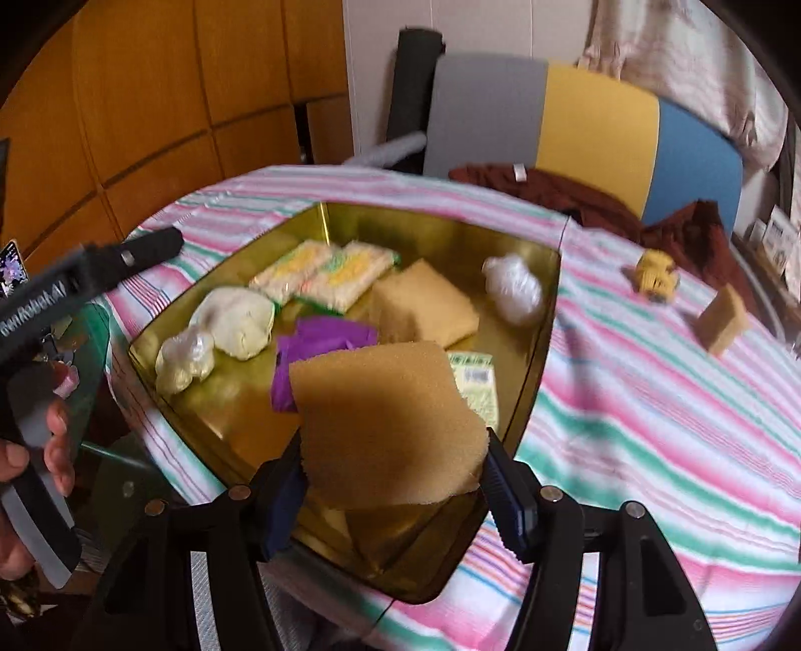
(1) The tan sponge at pixel (386, 426) width?
Solution: Around 60 mm across.
(2) what is distance of the tan sponge at pixel (386, 426) to the camera
Solution: It's roughly 99 mm from the lens.
